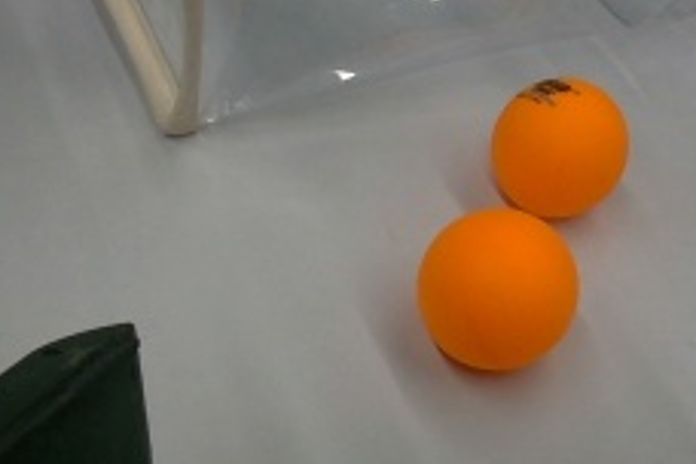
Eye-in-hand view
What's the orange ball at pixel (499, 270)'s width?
That'd be about 1.5 inches.
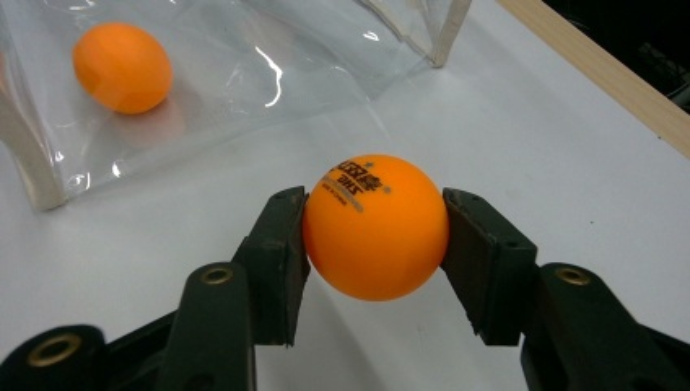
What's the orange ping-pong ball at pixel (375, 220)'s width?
That'd be about 1.3 inches.
